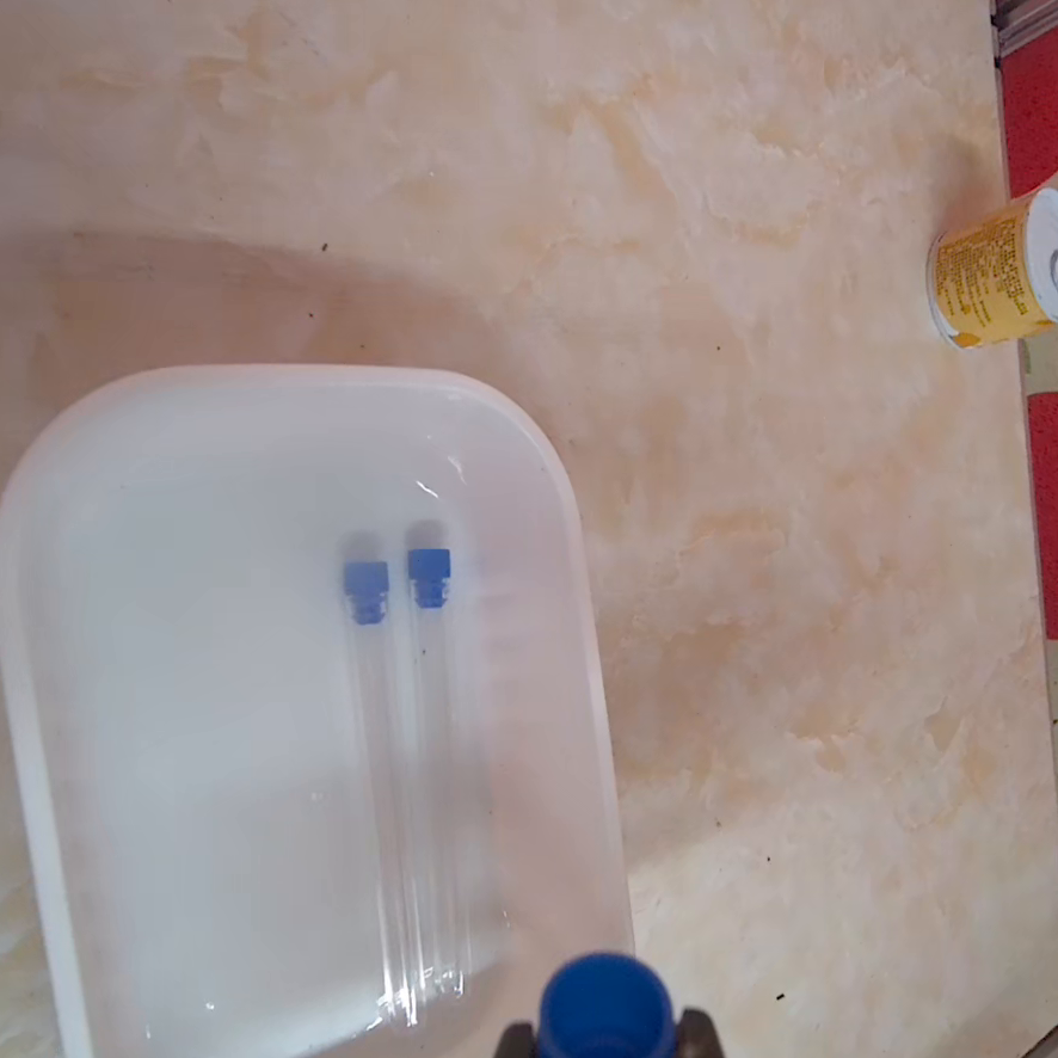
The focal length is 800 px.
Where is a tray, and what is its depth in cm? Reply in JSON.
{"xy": [31, 707], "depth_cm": 18.2}
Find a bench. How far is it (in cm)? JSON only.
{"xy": [563, 146], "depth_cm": 35.4}
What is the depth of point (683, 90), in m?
0.397
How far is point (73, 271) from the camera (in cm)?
24.6
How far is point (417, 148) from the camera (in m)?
0.314
